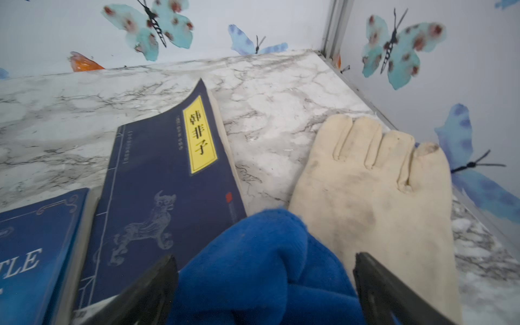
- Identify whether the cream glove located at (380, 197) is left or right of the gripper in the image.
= right
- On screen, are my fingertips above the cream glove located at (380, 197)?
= no
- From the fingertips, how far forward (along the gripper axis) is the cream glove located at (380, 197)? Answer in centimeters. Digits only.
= 7.5
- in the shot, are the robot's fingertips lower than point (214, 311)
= no
